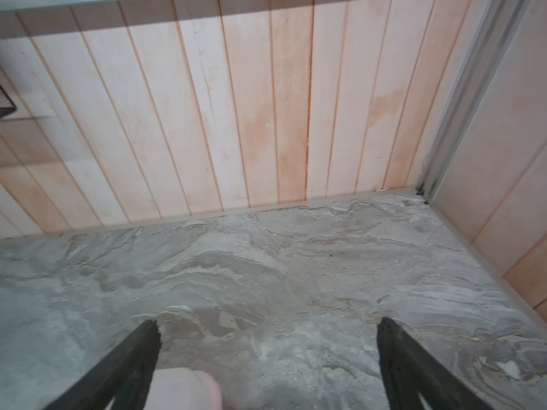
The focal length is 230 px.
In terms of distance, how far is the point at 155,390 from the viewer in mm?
201

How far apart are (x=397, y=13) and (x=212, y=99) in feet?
1.07

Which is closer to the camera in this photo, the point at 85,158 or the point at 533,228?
the point at 533,228

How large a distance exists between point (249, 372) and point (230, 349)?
37 mm

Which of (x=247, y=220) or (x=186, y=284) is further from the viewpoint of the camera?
(x=247, y=220)

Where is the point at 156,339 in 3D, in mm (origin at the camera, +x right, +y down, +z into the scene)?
(-47, 50, 90)

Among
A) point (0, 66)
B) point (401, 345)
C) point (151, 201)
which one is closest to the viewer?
point (401, 345)

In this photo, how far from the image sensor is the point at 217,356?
0.31m

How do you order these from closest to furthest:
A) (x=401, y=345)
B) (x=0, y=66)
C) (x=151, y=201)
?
(x=401, y=345) < (x=0, y=66) < (x=151, y=201)

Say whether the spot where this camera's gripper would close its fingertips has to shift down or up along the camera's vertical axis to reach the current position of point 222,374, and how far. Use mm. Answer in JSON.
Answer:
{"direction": "down", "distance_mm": 156}

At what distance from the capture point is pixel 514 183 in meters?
0.39

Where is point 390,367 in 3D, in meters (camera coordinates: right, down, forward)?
(0.043, 0.056, 0.088)

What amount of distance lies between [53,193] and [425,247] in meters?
0.74

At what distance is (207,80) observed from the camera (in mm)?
387

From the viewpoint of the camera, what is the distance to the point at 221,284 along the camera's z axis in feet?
1.27

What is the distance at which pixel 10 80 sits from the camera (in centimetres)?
34.6

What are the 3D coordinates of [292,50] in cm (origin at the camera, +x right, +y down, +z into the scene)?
(3.0, -24.0, 37.6)

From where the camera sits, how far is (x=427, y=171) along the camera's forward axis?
20.93 inches

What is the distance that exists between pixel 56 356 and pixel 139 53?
1.450 ft

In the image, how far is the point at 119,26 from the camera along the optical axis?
329 millimetres

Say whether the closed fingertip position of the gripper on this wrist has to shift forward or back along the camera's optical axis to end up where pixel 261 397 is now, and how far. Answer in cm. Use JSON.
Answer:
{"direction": "forward", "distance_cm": 18.5}

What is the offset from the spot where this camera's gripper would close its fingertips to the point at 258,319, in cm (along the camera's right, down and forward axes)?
(-1.9, 11.1, 25.0)

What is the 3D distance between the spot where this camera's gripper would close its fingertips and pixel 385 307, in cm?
32.0

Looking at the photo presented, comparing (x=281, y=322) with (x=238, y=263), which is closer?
(x=281, y=322)

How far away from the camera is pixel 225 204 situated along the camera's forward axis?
53.8cm

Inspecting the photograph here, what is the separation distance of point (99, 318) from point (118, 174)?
0.26m
